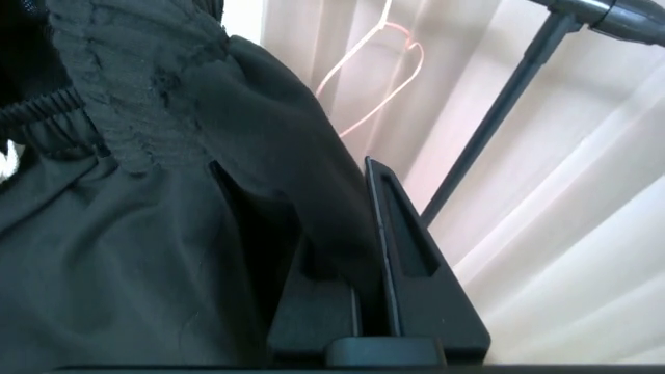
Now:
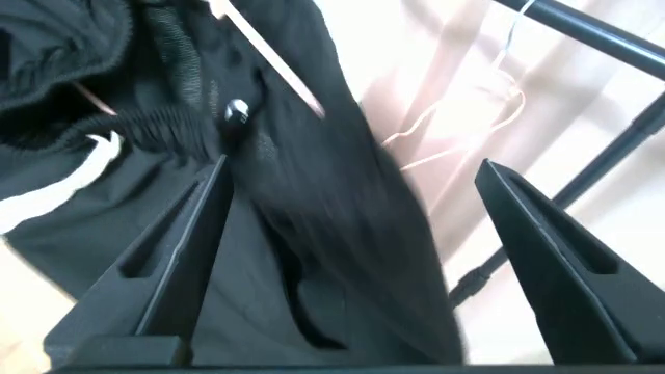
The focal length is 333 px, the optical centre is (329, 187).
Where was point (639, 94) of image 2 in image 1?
[525, 22]
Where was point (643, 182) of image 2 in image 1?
[541, 108]
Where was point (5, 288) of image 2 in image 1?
out of view
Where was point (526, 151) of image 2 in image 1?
[434, 99]
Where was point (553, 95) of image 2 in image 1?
[447, 37]
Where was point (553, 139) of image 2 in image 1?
[456, 83]
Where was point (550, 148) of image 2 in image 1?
[455, 92]
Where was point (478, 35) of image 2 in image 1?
out of view
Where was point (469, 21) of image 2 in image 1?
out of view
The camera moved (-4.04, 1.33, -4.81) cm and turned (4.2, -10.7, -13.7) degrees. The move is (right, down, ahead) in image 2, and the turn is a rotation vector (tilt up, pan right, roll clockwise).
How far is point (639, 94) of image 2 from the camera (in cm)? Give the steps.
Match in image 1: (525, 22)
Lens distortion: too large to triangulate
Depth by eye: about 48.2 cm
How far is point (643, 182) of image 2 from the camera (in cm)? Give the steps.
Match in image 1: (541, 108)
Lens distortion: too large to triangulate
Depth by eye: about 53.0 cm
